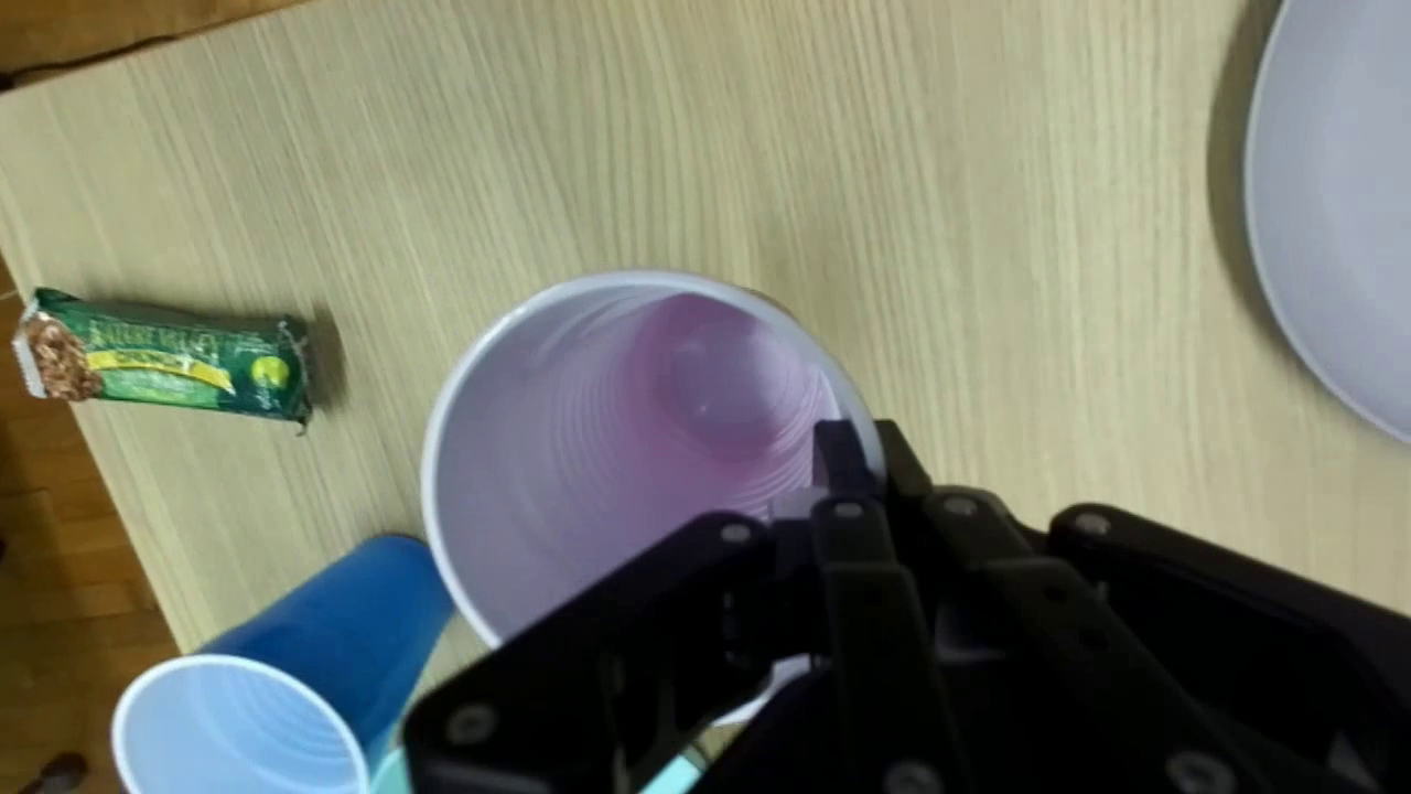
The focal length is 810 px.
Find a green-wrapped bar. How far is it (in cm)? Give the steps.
Location: (164, 355)
Edge pixels: (14, 336), (311, 375)
Size in the image = √((311 - 14)² + (375 - 336)²) = 300 px
Physical size ≈ 12.8 cm
Distance from the camera = focal length · physical size / size in the image = 810 · 12.8 / 300 = 34.6 cm
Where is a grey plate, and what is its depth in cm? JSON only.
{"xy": [1344, 220], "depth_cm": 29.6}
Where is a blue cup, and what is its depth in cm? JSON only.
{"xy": [303, 652], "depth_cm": 29.0}
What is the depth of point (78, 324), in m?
0.341
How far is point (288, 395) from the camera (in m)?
0.346
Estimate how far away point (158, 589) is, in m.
0.406
